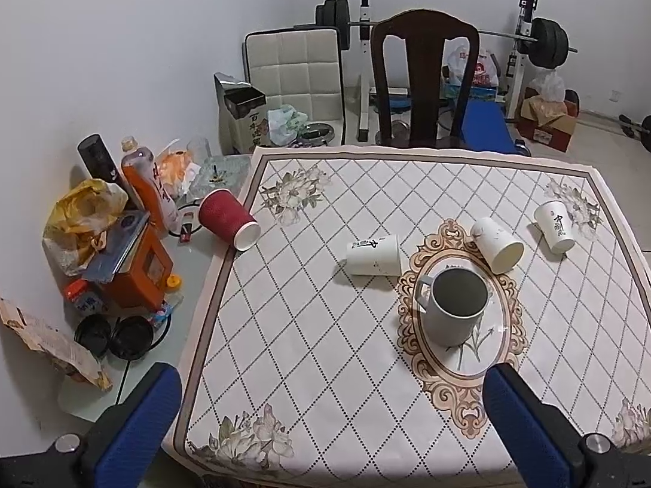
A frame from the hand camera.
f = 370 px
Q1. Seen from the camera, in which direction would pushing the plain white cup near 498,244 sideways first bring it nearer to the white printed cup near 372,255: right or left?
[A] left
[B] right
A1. [A]

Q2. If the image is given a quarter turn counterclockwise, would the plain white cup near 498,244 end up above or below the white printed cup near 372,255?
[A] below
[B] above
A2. [B]

